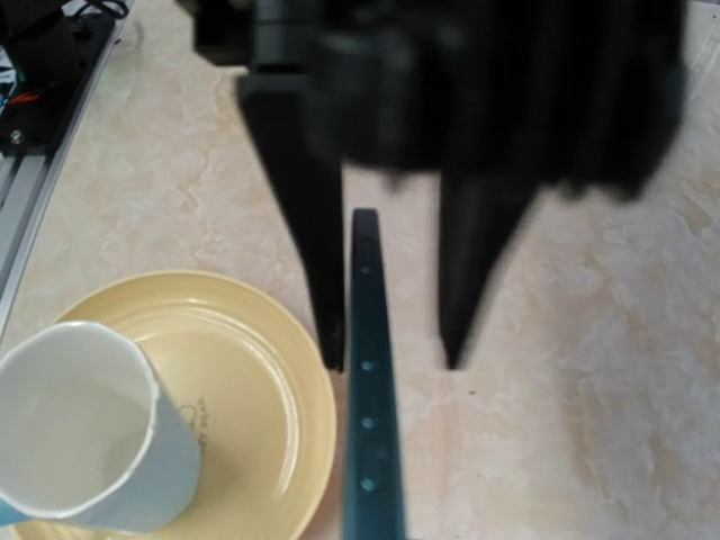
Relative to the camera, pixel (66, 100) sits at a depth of 469mm.
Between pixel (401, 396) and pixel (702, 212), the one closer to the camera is pixel (401, 396).
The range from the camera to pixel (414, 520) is 299mm.
